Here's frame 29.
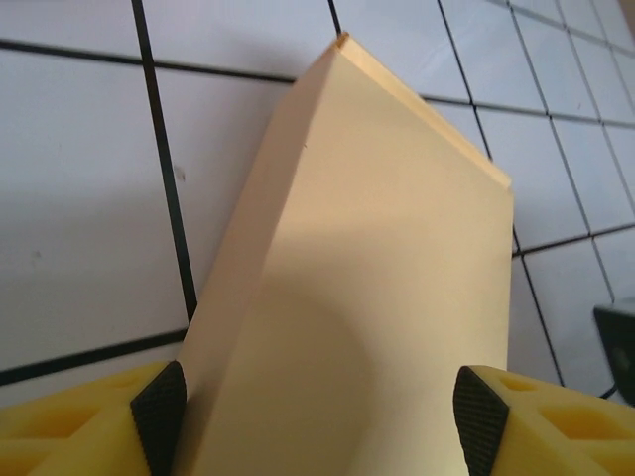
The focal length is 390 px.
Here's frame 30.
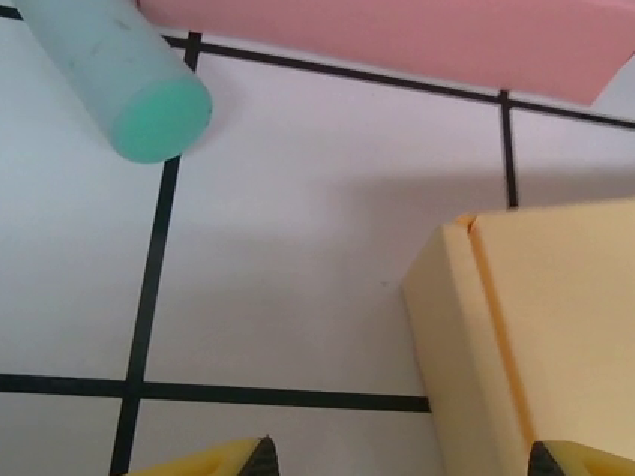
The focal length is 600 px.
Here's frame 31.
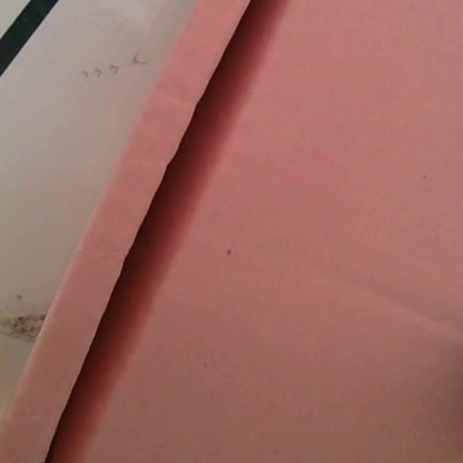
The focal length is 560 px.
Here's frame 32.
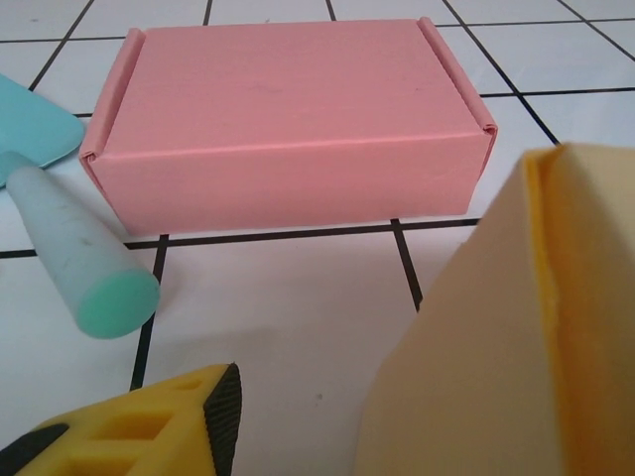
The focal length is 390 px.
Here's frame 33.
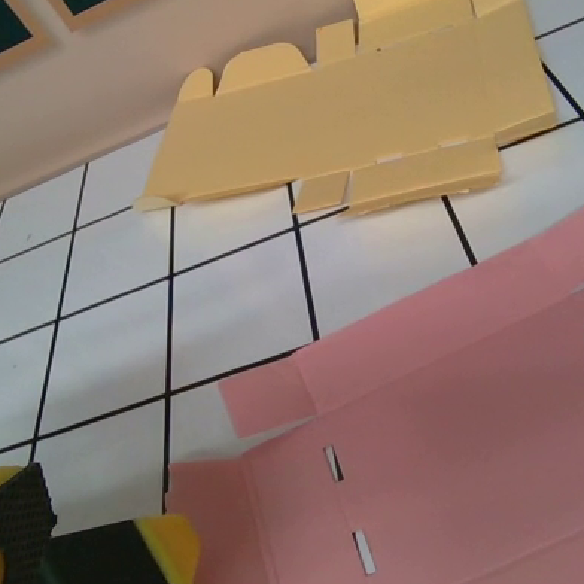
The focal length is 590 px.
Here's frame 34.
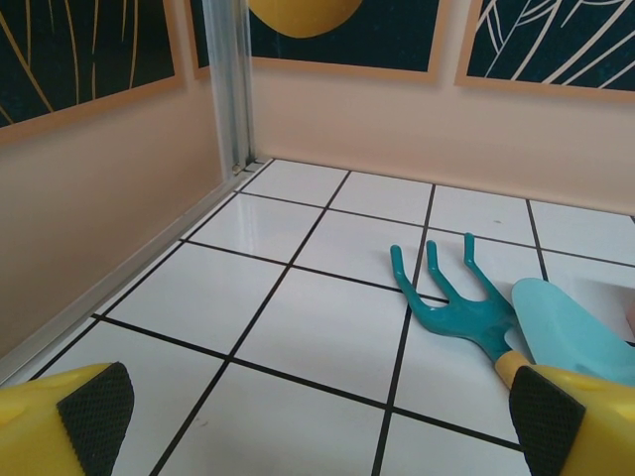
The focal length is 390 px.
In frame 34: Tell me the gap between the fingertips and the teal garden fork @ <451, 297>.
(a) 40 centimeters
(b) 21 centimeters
b
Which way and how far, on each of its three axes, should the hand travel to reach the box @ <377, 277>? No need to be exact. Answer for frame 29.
right 2 centimeters, up 1 centimeter and forward 3 centimeters
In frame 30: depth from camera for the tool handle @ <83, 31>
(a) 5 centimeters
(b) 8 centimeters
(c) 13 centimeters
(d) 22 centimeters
c
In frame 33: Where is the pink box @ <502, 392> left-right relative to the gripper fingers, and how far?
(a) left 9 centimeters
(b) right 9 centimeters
b
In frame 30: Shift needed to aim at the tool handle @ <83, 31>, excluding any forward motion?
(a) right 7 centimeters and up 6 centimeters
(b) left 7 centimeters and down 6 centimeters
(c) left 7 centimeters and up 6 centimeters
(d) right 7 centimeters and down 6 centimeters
c
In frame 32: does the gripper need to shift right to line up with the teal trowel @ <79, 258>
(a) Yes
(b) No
b
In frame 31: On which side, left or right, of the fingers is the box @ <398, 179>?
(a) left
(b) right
b
